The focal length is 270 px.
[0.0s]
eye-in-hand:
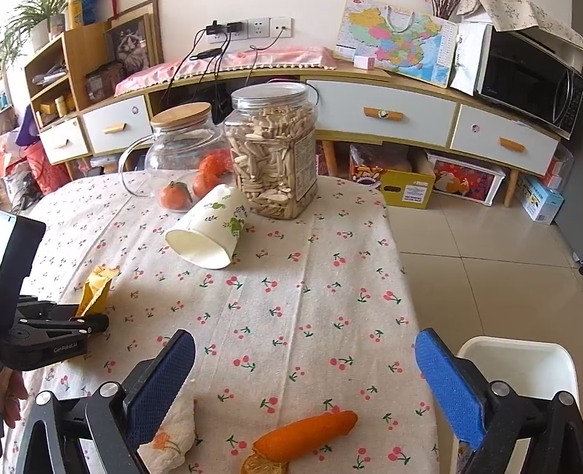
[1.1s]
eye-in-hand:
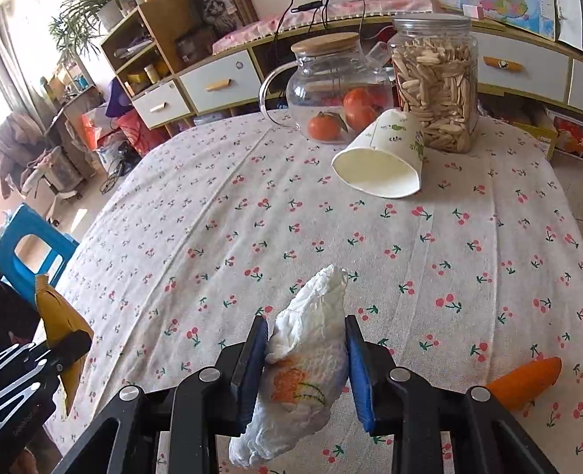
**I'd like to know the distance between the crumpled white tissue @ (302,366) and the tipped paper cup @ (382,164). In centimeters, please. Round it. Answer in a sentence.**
The Euclidean distance from the crumpled white tissue @ (302,366) to the tipped paper cup @ (382,164) measures 18 cm.

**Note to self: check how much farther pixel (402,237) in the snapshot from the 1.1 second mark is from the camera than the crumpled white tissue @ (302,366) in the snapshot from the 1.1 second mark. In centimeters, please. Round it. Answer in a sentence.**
The difference in camera distance, pixel (402,237) in the snapshot from the 1.1 second mark minus the crumpled white tissue @ (302,366) in the snapshot from the 1.1 second mark, is 12 cm.

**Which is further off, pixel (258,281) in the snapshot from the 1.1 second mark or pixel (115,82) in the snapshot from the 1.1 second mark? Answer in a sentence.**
Of pixel (258,281) in the snapshot from the 1.1 second mark and pixel (115,82) in the snapshot from the 1.1 second mark, the one farther from the camera is pixel (115,82) in the snapshot from the 1.1 second mark.

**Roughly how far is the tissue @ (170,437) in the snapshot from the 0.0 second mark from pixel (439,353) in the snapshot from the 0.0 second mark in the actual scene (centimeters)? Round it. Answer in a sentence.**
The distance separating the tissue @ (170,437) in the snapshot from the 0.0 second mark and pixel (439,353) in the snapshot from the 0.0 second mark is roughly 17 cm.

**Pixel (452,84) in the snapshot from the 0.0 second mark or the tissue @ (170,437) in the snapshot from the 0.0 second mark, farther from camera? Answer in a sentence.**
Given pixel (452,84) in the snapshot from the 0.0 second mark and the tissue @ (170,437) in the snapshot from the 0.0 second mark, the farther one from the lens is pixel (452,84) in the snapshot from the 0.0 second mark.

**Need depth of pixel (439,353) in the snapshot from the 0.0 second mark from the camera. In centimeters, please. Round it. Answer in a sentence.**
The depth of pixel (439,353) in the snapshot from the 0.0 second mark is 8 cm.

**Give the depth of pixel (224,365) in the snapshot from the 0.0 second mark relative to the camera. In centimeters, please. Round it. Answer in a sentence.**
Along the camera's viewing axis, pixel (224,365) in the snapshot from the 0.0 second mark is 20 cm out.

